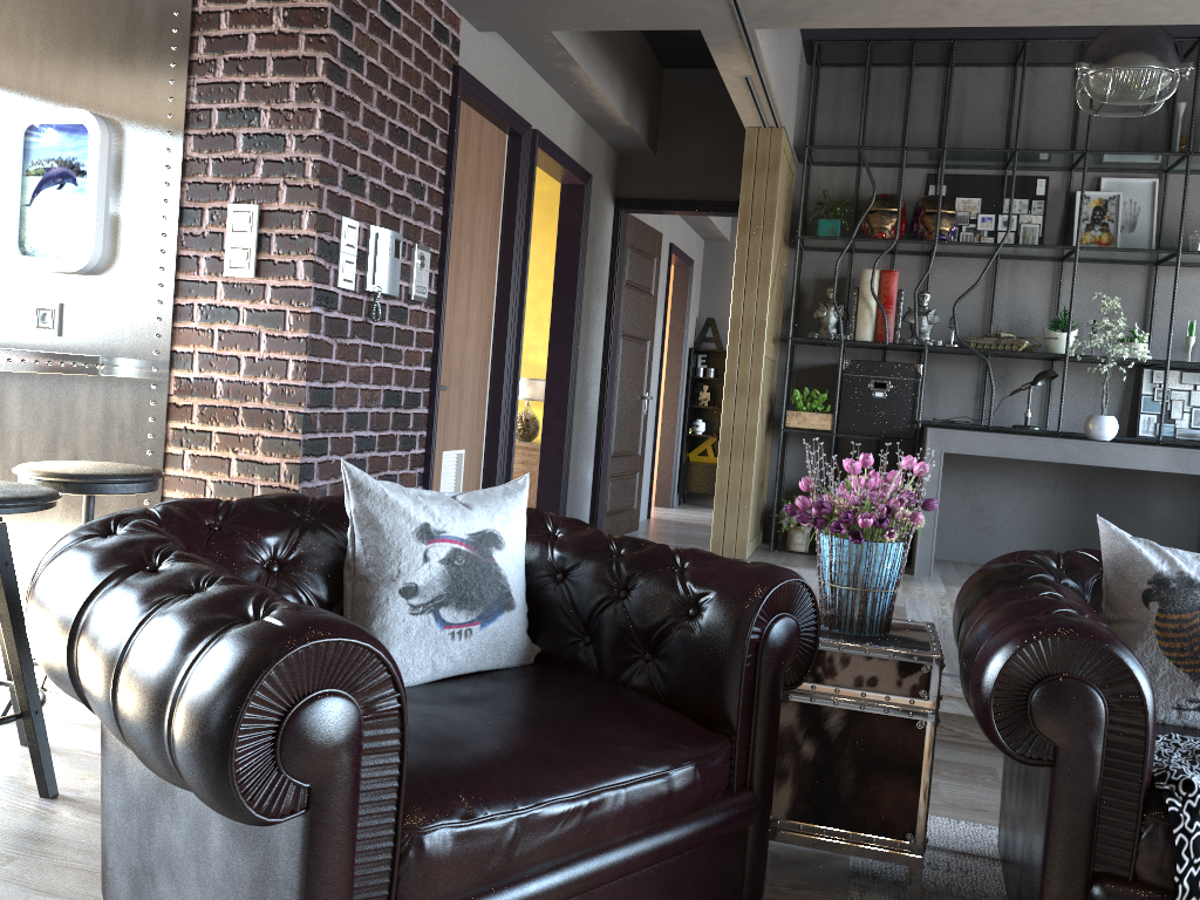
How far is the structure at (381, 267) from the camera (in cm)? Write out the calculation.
Endpoints: (384, 227), (379, 320)
Actual span ~ 36.8 cm
Span in the image = sqrt((384 - 379)**2 + (320 - 227)**2) = 93 px
Focal length ~ 1040 px
Depth = focal length * actual span / span in the image = 1040 * 36.8 / 93 = 411.5 cm
